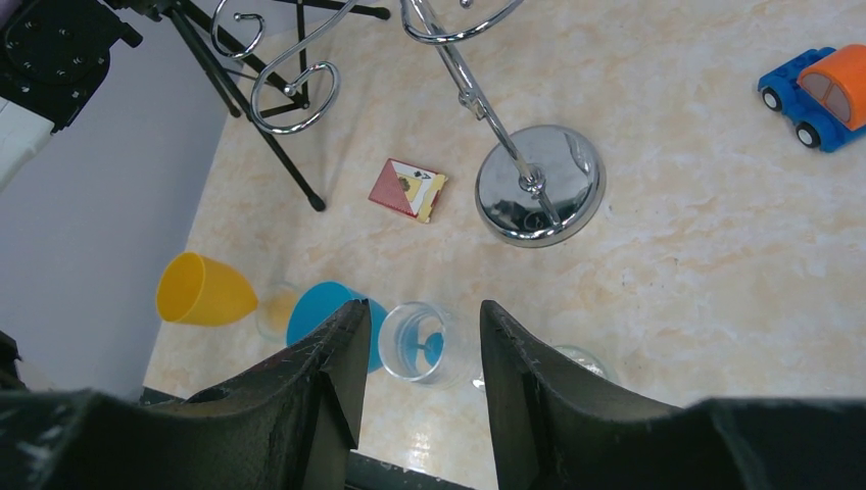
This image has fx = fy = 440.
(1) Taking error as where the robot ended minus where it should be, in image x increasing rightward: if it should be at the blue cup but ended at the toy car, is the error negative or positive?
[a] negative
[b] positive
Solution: b
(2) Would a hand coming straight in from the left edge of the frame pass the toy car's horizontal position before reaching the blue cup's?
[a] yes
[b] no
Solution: b
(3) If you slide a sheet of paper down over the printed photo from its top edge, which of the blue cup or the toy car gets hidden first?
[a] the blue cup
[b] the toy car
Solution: b
